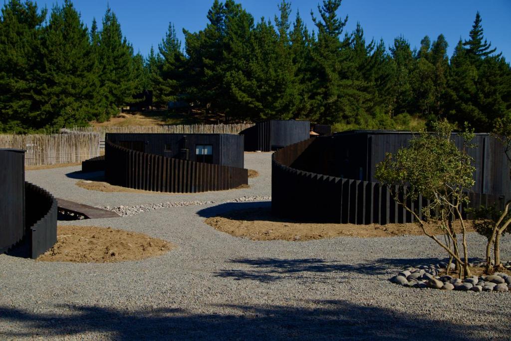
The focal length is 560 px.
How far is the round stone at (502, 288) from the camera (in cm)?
777.7
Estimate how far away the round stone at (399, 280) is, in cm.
843.0
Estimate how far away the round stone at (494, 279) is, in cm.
813.3
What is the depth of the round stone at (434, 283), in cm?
809.4
